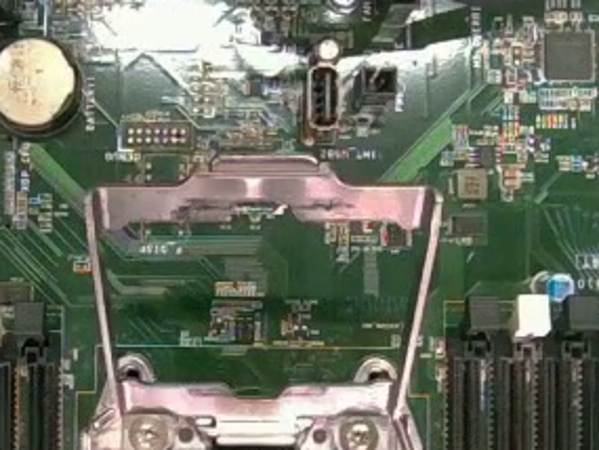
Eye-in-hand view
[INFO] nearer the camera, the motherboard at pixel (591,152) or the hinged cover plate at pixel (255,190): the hinged cover plate
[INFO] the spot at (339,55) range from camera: 18.8 centimeters
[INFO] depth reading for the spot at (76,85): 18.8 centimeters
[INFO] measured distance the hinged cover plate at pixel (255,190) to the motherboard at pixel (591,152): 9.4 centimeters
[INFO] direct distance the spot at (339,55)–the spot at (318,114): 1.4 centimeters
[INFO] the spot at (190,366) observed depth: 18.8 centimeters
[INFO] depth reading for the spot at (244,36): 19.7 centimeters
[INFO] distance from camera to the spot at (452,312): 19.4 centimeters
